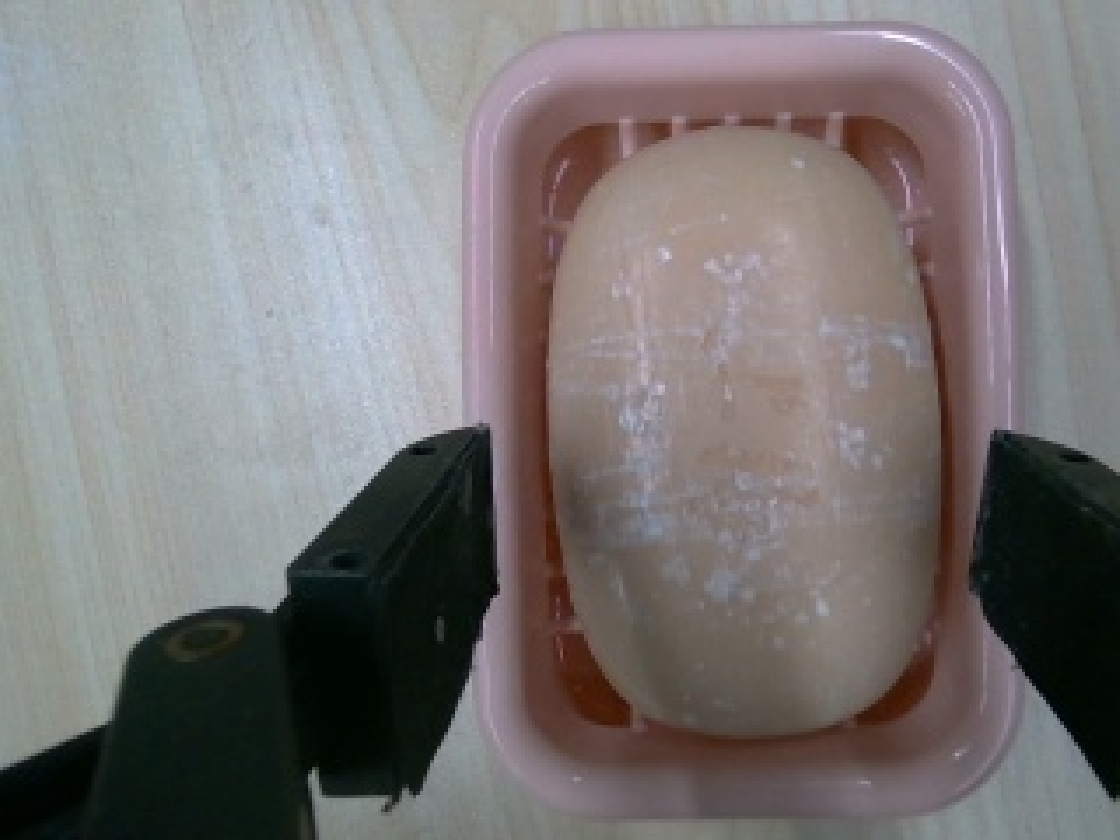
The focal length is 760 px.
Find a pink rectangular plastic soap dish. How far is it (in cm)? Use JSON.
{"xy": [880, 89], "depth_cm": 11.7}
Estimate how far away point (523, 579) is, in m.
0.117
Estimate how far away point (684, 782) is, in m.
0.116
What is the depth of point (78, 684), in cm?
15.2
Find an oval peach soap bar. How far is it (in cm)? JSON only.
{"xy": [747, 400], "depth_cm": 10.4}
